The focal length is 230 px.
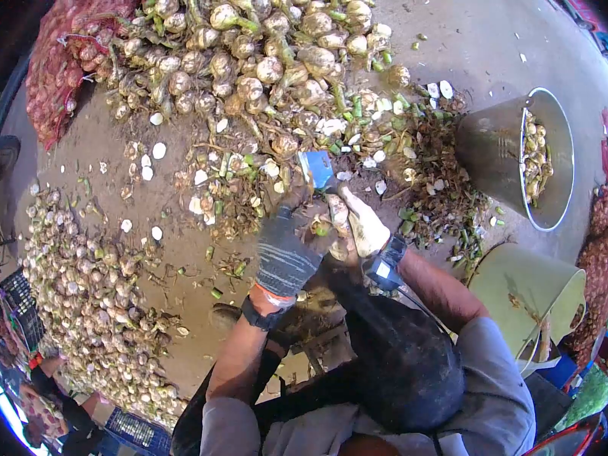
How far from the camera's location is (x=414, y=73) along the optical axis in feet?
1.588

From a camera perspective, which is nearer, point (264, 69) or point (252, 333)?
point (252, 333)

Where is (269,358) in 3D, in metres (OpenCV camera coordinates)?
(-0.097, 0.353, 0.557)

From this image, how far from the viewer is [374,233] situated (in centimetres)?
37.5

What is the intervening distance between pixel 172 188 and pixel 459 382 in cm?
68.8

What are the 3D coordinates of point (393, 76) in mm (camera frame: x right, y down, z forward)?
(212, -368, 447)

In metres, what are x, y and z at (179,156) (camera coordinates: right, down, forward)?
(-0.320, -0.186, 0.522)

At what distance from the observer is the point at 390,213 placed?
592mm

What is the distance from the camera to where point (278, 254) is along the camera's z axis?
1.011 feet

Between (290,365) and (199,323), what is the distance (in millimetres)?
352

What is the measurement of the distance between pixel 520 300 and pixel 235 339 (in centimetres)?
70.4

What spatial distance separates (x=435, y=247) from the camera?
0.629 metres

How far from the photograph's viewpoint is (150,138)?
502 millimetres

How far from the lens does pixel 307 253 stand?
1.051ft

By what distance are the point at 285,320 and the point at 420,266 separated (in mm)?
447

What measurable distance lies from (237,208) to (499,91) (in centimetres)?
96.6

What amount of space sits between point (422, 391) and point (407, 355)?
4.3 centimetres

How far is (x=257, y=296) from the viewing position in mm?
324

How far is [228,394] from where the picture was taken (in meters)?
0.291
